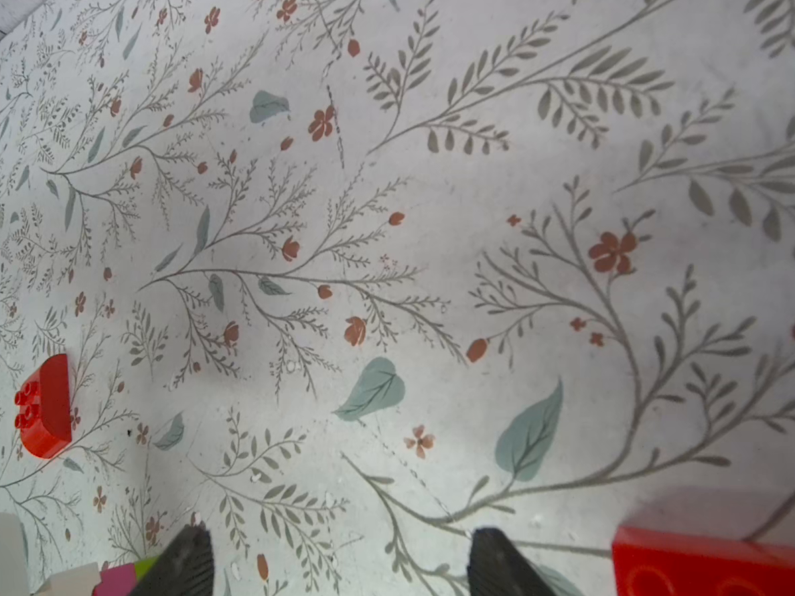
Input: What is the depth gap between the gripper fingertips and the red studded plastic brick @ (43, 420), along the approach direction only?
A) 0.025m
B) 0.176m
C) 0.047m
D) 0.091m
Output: B)
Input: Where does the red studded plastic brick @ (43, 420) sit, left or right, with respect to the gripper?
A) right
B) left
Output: B)
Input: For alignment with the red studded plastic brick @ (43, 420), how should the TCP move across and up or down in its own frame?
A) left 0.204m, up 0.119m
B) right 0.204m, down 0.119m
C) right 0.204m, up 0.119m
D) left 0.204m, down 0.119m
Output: D)
